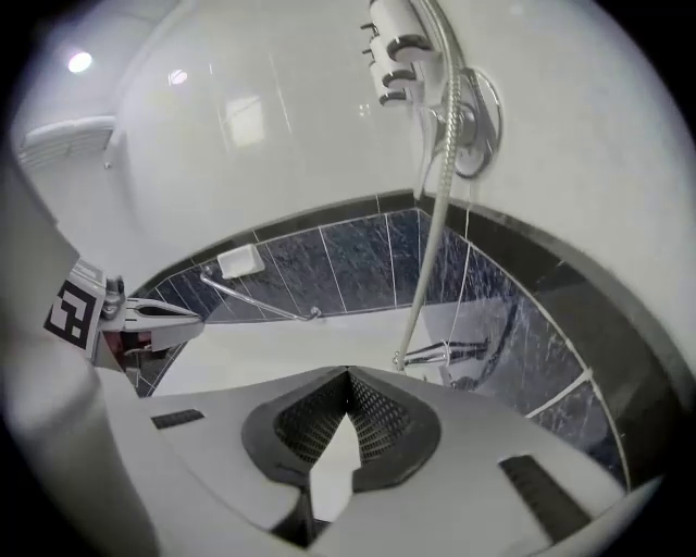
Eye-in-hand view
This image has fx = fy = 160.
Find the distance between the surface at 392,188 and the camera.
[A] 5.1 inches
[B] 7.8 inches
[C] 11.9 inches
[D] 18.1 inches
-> D
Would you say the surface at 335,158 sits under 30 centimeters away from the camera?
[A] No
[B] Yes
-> A
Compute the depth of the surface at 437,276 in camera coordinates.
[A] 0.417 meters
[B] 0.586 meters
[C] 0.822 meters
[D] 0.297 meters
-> A
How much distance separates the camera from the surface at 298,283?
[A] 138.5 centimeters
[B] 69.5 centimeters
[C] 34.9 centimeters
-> B
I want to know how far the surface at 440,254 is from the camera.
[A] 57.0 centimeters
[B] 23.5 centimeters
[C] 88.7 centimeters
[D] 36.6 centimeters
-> D
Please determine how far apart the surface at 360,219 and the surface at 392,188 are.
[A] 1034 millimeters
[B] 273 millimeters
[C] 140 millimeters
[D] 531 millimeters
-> C
